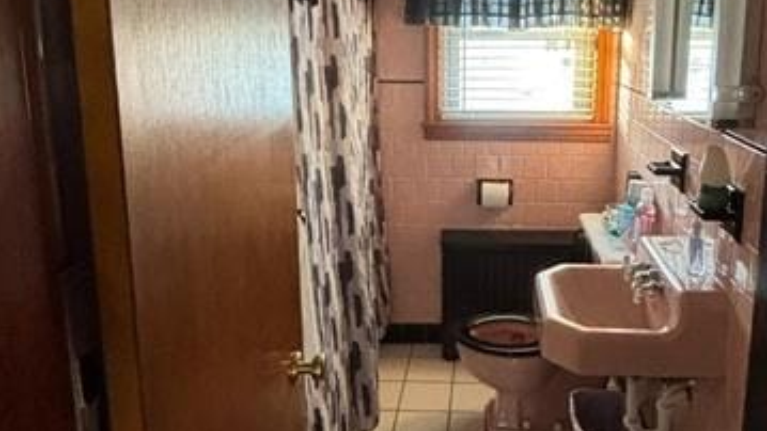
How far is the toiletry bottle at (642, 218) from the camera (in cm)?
250.3
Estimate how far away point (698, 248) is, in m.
2.008
